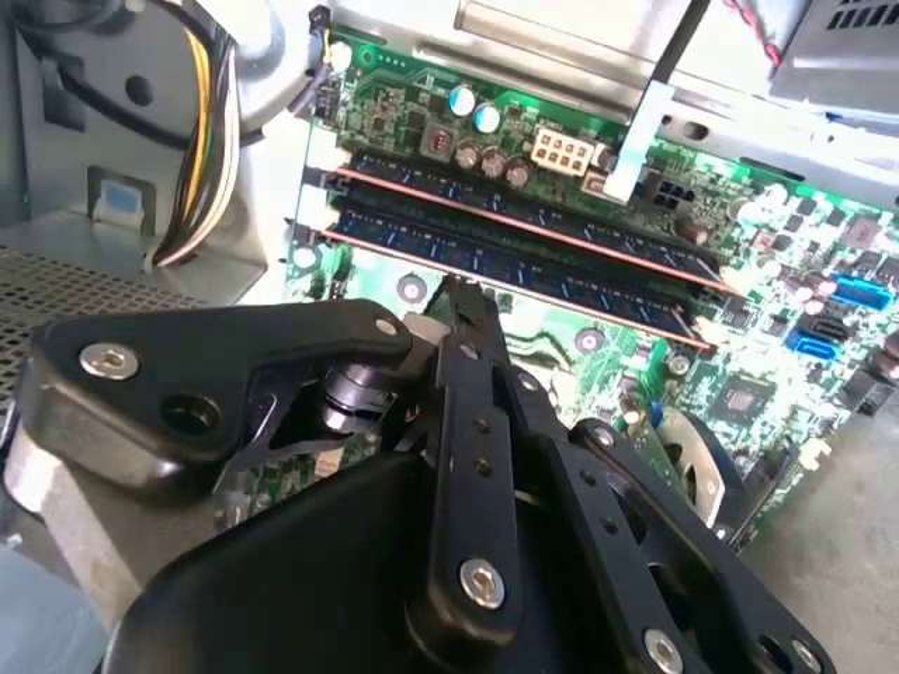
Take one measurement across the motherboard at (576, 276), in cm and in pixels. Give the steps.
Real span ≈ 23.1 cm
Edges: (327, 184), (889, 393)
Span in pixels = sqrt((889 - 327)^2 + (393 - 184)^2) = 600 px
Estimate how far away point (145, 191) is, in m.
0.216
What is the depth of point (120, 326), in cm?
7.4
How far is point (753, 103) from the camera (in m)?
0.195
